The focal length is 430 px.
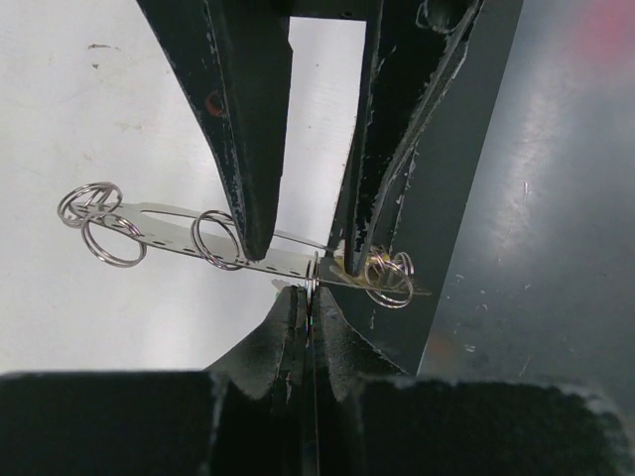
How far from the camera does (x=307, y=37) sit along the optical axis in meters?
0.384

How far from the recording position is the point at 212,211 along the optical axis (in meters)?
0.391

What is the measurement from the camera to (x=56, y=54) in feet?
1.178

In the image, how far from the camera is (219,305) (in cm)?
41.4

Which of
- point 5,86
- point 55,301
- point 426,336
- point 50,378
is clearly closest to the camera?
point 50,378

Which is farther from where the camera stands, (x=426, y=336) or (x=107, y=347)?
(x=426, y=336)

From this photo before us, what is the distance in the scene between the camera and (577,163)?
439 mm

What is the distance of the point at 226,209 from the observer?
16.04 inches

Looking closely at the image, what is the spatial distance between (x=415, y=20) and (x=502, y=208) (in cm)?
39.7

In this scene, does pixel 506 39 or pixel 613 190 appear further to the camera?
pixel 613 190

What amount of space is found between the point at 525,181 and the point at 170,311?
374 millimetres

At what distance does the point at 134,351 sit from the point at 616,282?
0.512 meters

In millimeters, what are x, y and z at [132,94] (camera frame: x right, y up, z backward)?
(-161, 124, -372)

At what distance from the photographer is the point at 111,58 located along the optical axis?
365 mm

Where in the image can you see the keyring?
(312, 271)

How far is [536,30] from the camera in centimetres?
41.0

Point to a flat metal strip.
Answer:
(171, 226)

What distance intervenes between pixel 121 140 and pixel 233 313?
188 millimetres

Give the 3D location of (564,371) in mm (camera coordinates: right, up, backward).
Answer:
(277, -150, -479)
